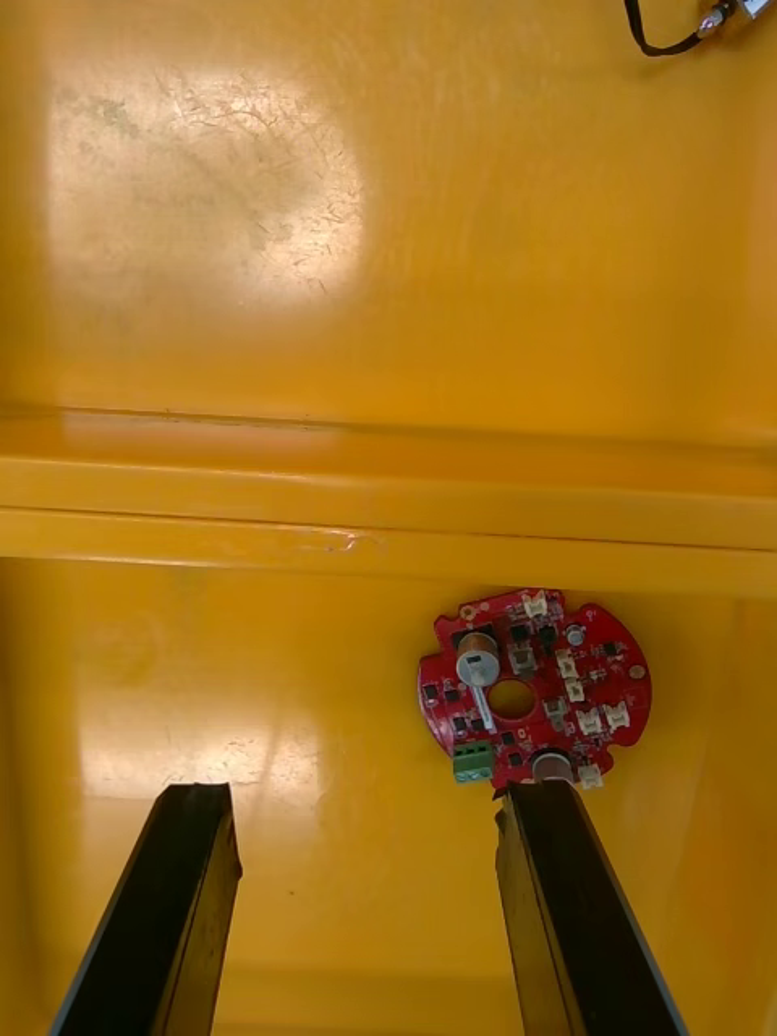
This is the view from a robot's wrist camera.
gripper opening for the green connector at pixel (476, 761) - 1.6 cm
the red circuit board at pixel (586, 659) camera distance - 24.7 cm
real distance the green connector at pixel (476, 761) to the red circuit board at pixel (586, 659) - 6.1 cm
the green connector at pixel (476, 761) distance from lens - 25.6 cm
